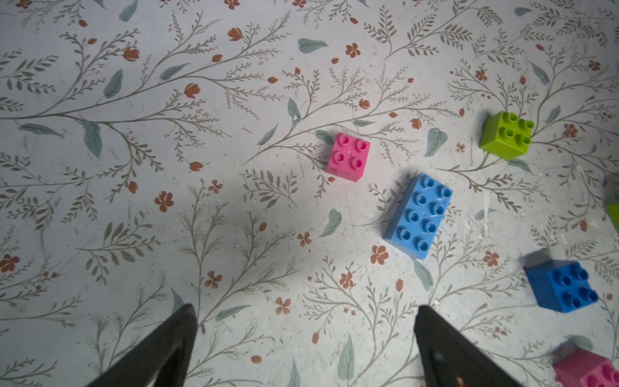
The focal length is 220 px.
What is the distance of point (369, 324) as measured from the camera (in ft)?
0.602

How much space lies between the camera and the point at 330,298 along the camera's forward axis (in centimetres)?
18.6

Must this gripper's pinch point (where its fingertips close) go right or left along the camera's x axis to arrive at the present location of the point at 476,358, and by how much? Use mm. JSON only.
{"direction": "right", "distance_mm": 51}

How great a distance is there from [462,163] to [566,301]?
0.130 metres

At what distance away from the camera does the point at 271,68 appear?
0.226 meters

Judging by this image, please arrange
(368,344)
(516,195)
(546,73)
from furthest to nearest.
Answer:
(546,73), (516,195), (368,344)

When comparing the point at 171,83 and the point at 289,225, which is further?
the point at 171,83

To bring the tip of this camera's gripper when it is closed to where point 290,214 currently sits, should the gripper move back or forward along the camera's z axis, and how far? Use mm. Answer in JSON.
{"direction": "forward", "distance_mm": 103}

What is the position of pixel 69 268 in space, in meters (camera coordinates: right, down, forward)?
(-0.200, 0.058, 0.180)

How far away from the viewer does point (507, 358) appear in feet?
0.601

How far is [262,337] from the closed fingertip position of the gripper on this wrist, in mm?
108

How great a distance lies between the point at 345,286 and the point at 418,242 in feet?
0.228

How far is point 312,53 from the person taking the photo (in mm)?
232

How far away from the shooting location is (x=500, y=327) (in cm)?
18.8

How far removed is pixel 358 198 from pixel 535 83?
0.237 metres

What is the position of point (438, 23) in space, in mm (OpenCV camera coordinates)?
(147, -182, 248)

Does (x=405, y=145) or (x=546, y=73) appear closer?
(x=405, y=145)

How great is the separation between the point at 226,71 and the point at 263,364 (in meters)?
0.255

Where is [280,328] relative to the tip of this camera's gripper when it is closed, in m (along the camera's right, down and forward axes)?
(-0.025, 0.053, 0.084)

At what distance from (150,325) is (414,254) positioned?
22.1cm

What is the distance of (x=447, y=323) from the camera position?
0.082 metres

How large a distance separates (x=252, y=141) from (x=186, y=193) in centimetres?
7.5

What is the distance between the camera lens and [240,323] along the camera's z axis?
178 mm

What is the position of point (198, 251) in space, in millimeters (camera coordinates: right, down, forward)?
(-96, 46, 188)

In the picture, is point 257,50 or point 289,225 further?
point 257,50

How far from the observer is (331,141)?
0.214 meters

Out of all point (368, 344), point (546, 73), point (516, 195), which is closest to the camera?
point (368, 344)
